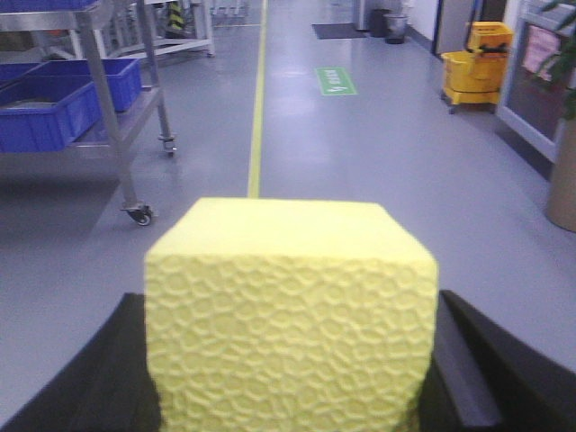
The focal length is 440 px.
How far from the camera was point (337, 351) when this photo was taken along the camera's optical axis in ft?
0.29

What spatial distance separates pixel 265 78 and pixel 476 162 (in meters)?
1.92

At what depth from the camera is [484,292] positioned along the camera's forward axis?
1.53m

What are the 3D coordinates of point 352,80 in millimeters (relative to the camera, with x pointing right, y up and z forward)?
(522, 949, 3545)

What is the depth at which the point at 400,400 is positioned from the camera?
3.64 inches

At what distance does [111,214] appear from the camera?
2.04 meters

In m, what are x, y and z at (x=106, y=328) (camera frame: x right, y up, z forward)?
(-0.040, -0.029, 0.100)

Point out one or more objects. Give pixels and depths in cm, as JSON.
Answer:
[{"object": "yellow foam block", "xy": [290, 316], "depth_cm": 8.7}]

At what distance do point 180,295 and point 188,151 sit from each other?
2.54 m

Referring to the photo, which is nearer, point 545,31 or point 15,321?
point 15,321

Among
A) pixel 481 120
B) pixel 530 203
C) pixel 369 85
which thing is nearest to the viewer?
pixel 530 203

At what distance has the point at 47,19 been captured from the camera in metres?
1.54

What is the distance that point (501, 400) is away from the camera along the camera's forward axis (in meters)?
0.08

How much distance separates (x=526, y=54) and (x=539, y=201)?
0.78 meters

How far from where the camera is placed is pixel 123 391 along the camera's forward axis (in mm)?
80

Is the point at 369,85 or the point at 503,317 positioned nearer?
the point at 503,317

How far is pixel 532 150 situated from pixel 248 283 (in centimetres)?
271.7

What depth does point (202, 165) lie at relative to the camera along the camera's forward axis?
7.896 feet
